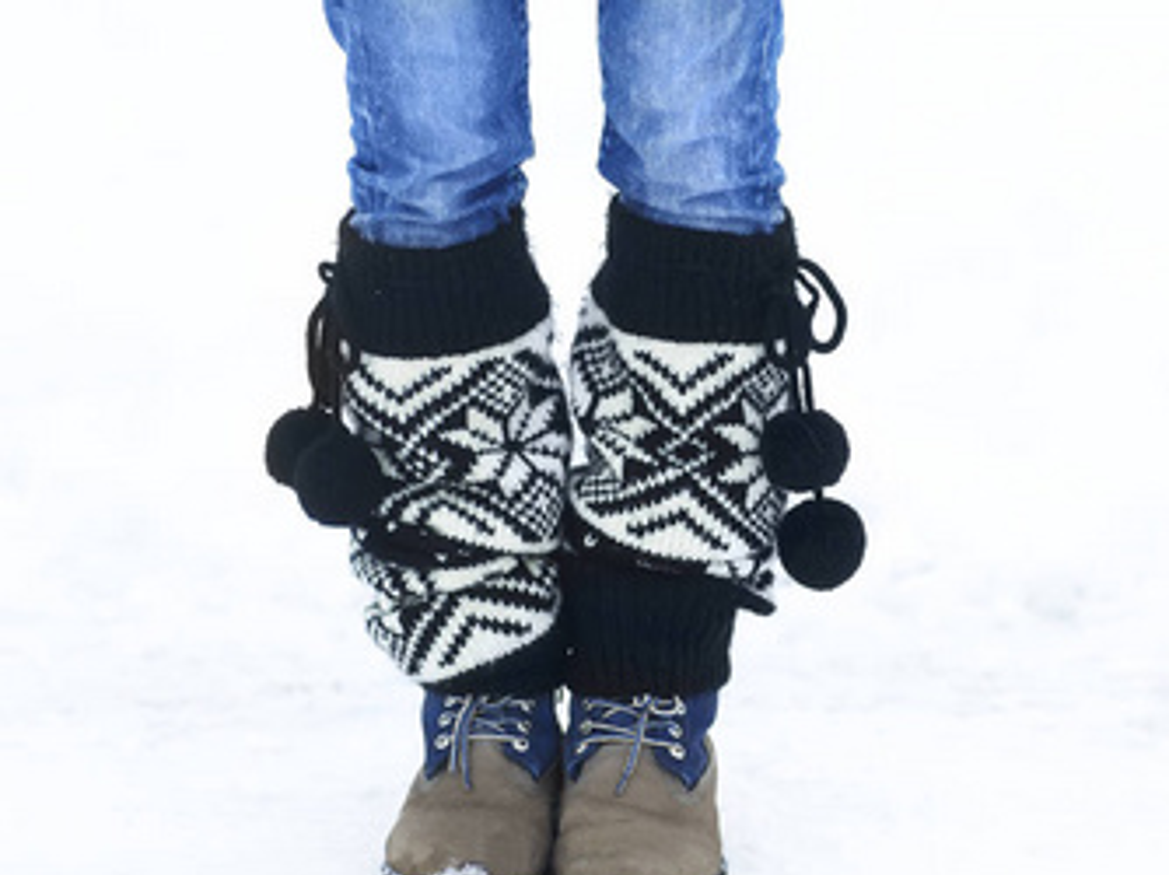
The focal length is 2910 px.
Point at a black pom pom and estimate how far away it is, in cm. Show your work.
Pixel: (341, 481)
Opposite edges: (320, 439), (365, 523)
Size in pixels = sqrt((365 - 320)**2 + (523 - 439)**2) = 95 px
Physical size ~ 5.9 cm
Depth = focal length * physical size / size in pixels = 2910 * 5.9 / 95 = 180.7 cm
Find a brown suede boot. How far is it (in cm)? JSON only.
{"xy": [638, 820], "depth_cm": 185.2}
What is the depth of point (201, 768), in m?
2.083
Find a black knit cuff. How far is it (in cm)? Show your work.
Pixel: (439, 292)
Opposite edges: (334, 299), (544, 288)
Size in pixels = sqrt((544 - 334)**2 + (299 - 288)**2) = 210 px
Physical size ~ 13.0 cm
Depth = focal length * physical size / size in pixels = 2910 * 13.0 / 210 = 180.1 cm
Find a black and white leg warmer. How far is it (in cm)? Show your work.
Pixel: (673, 453)
Opposite edges: (645, 691), (701, 232)
Size in pixels = sqrt((701 - 645)**2 + (691 - 232)**2) = 462 px
Physical size ~ 29.4 cm
Depth = focal length * physical size / size in pixels = 2910 * 29.4 / 462 = 185.2 cm
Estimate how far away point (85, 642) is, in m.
2.325
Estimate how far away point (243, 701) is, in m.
2.241
